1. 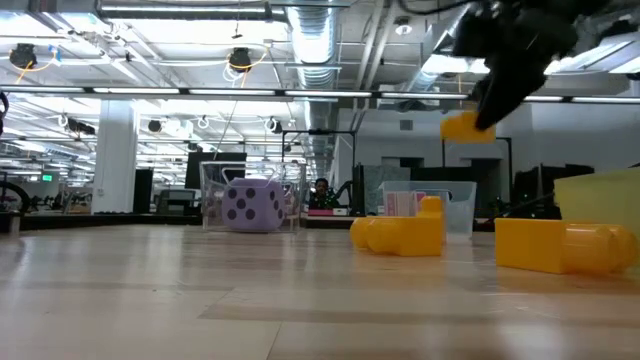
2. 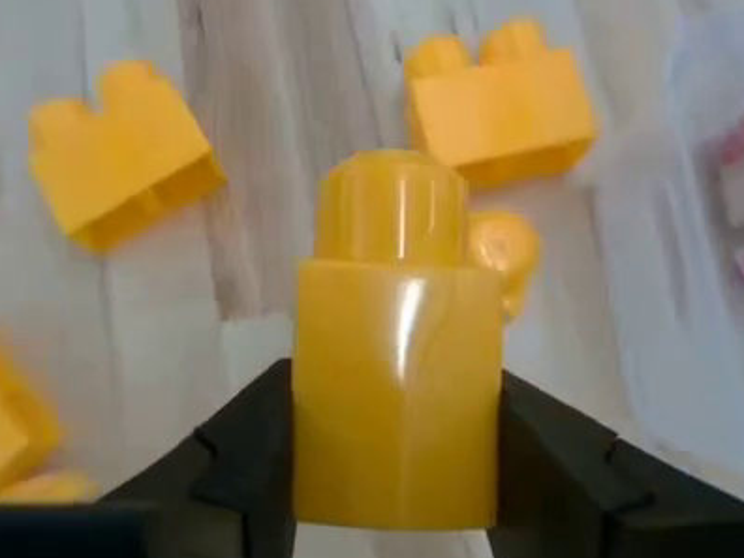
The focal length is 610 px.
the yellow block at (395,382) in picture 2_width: 31 millimeters
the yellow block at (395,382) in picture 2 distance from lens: 87 millimeters
